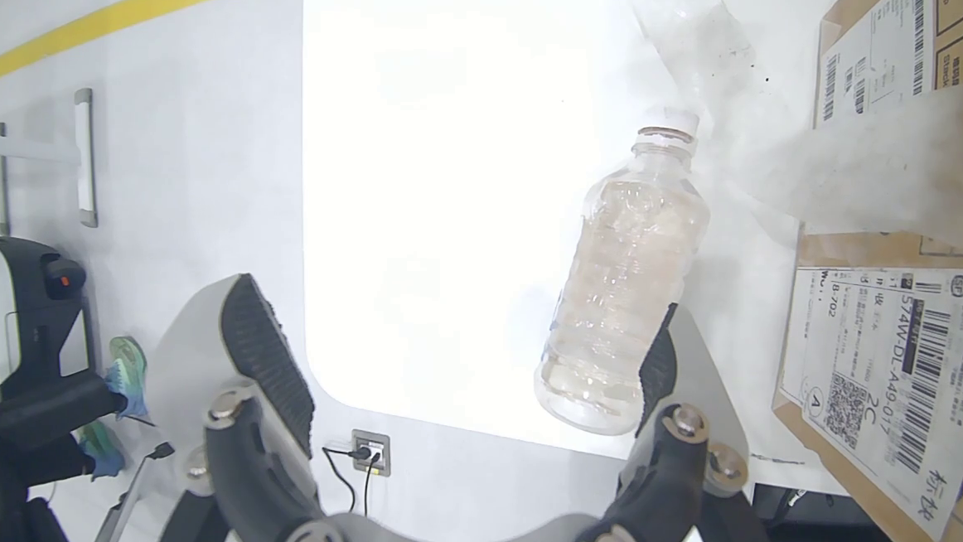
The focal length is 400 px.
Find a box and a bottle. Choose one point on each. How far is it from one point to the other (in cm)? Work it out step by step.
Box: pixel (894, 379), depth ≈ 13.3 cm
Bottle: pixel (643, 215), depth ≈ 19.9 cm
Gap in the image plane ≈ 9.7 cm
Depth gap = 19.9 - 13.3 = 6.6 cm
Distance = sqrt(gap in the image plane^2 + depth gap^2) = sqrt(9.7^2 + 6.6^2) = 11.7 cm
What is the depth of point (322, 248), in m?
0.333
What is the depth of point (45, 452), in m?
1.203
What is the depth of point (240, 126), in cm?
108.2
